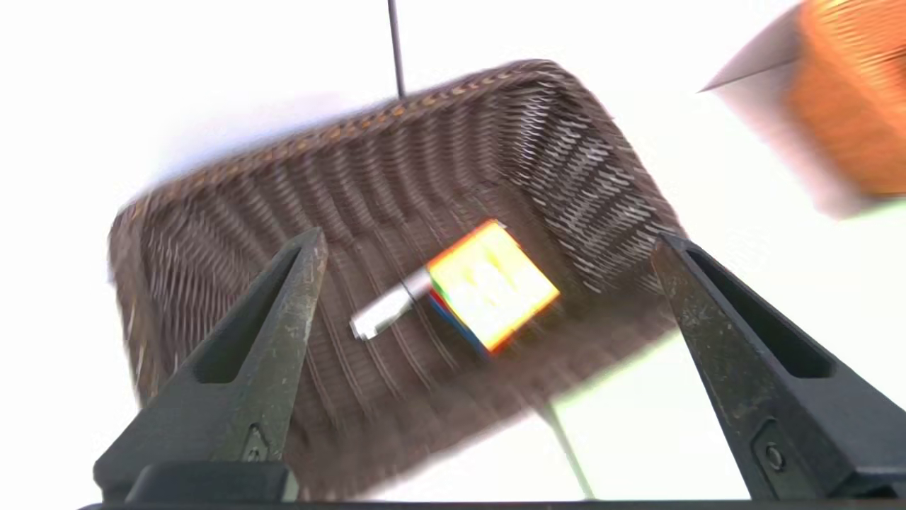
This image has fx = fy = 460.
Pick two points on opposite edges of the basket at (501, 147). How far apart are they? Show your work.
True span ≈ 19.6 cm
Edges: (320, 128), (469, 436)
Span in the image = √((469 - 320)² + (436 - 128)²) = 342 px
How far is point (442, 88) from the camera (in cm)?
29.4
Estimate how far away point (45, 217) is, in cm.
26.5
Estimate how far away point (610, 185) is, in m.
0.292
